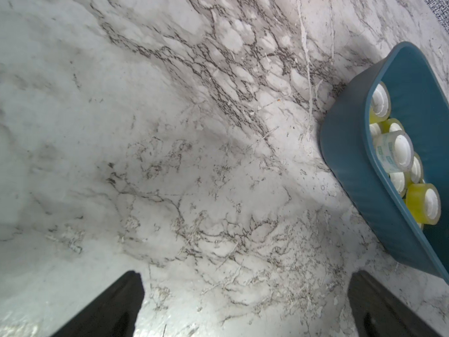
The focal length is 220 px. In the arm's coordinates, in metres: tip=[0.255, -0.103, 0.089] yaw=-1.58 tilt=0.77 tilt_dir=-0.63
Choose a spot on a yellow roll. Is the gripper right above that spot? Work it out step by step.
Yellow roll: pixel (422, 193)
Spot straight below the gripper: (189, 242)
Offset right in the image ≈ 0.274 m
Offset up in the image ≈ 0.031 m
Image right, in the arm's axes = (cos(yaw), sin(yaw)) = (cos(-1.58), sin(-1.58)) = (-0.009, -1.000)
Image up, in the arm's axes = (-sin(yaw), cos(yaw)) = (1.000, -0.009)
Move = offset right × image right + offset up × image up = 0.274 × (-0.009, -1.000) + 0.031 × (1.000, -0.009) = (0.029, -0.274) m
Goal = tip + move = (0.255, -0.103) + (0.029, -0.274) = (0.284, -0.377) m
Length of the move = √(0.029² + (-0.274)²) = 0.276 m
Lined up (within 0.02 m)? 0.276 ≥ 0.02, so no
